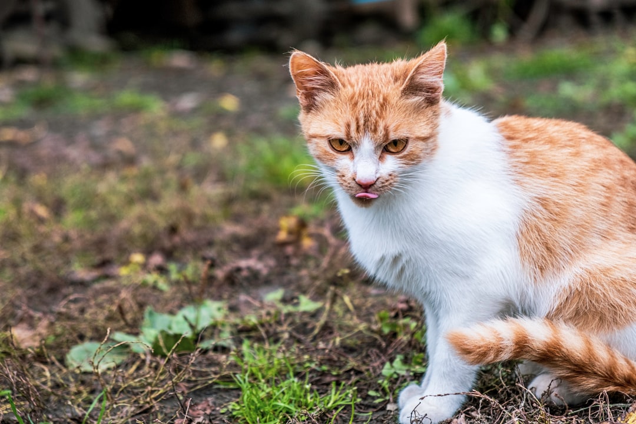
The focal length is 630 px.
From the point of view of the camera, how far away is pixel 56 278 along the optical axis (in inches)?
131

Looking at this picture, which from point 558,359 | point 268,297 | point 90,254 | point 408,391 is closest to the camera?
point 558,359

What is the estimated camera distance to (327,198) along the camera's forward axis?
154 inches

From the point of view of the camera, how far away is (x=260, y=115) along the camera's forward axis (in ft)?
20.2

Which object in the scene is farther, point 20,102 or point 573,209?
point 20,102

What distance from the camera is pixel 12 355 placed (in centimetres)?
248

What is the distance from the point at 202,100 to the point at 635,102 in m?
4.11

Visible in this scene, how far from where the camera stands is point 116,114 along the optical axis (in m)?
6.38

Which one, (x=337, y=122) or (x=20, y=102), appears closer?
(x=337, y=122)

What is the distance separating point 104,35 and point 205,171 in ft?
17.1

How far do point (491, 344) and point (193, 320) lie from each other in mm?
1443

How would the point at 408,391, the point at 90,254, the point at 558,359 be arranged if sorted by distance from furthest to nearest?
the point at 90,254 > the point at 408,391 > the point at 558,359

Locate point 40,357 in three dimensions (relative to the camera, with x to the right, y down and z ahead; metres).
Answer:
(-1.16, 0.61, 2.64)

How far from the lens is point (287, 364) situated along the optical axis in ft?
8.13

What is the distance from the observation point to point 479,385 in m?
2.23

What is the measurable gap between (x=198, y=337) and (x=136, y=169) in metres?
2.44

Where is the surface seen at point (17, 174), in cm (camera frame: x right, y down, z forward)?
(-230, -29, 484)

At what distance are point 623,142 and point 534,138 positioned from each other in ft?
7.78

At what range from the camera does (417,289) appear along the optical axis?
2.26 meters

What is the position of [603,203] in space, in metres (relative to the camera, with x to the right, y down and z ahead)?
(0.96, -0.03, 2.12)

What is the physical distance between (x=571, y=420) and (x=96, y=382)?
178cm

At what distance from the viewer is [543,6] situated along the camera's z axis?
338 inches

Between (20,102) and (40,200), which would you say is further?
(20,102)
